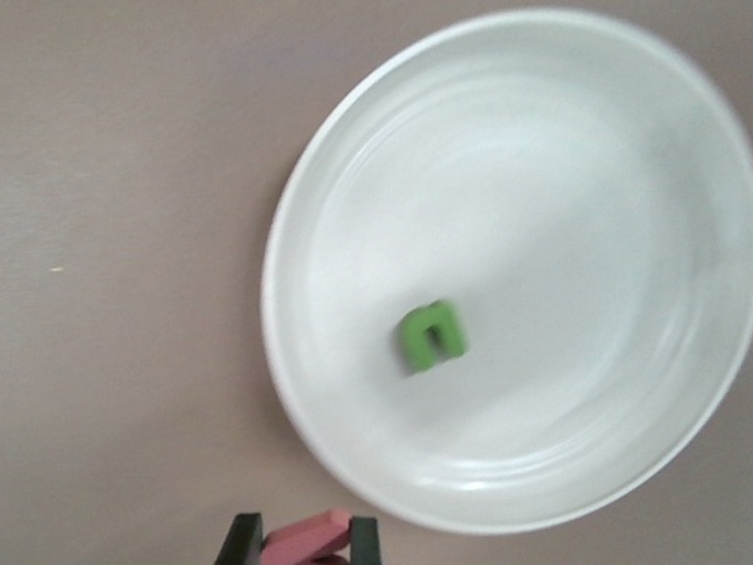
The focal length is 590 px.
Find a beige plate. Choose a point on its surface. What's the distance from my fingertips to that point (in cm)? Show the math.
Where the fingertips would meet: pixel (308, 552), depth: about 16.4 cm
Beige plate: pixel (645, 142), depth: about 22.5 cm
Forward = object depth - fingertip depth = 22.5 - 16.4 = 6.1 cm
Right of the fingertips: about 12.7 cm
Down from the fingertips: about -13.7 cm
Straight-line distance = sqrt(forward^2 + right^2 + down^2) = sqrt(6.1^2 + 12.7^2 + (-13.7)^2) = 19.7 cm
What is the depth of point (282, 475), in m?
0.255
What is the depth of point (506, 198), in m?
0.230
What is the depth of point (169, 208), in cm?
22.1
